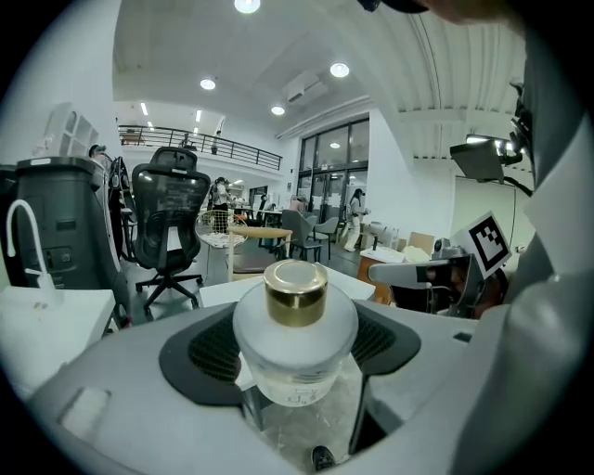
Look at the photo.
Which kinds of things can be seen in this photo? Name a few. bottle, office chair, railing, ceiling lights, people, black-and-white marker
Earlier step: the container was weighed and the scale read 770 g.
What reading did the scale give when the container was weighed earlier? 770 g
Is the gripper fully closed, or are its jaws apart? Its jaws are apart, with a bottle between them.
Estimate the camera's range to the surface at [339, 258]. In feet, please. About 8.8 feet from the camera.
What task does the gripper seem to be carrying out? It seems to be picking up or holding a frosted bottle with a gold top.
